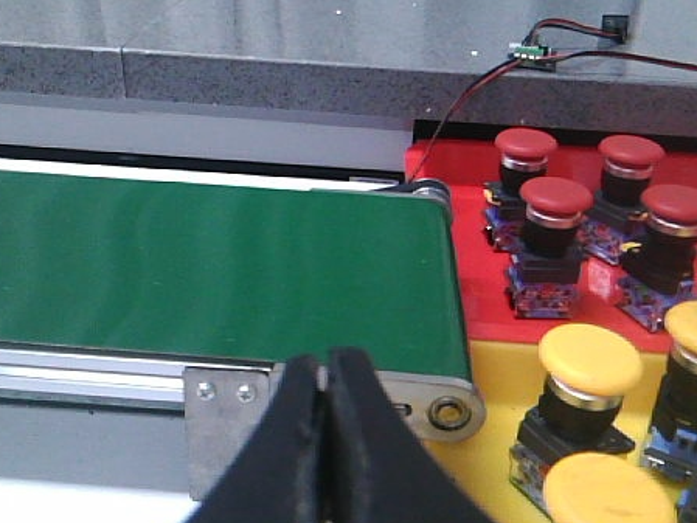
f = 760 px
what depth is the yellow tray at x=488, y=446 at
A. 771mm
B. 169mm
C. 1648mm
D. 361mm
D
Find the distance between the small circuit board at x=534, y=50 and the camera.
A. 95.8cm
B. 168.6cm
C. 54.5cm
C
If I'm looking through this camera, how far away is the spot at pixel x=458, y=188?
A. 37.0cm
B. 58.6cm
B
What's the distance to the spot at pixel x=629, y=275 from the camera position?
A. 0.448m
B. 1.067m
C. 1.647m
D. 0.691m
A
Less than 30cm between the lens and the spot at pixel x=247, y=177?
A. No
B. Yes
A
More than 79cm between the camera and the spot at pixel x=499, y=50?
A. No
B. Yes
A
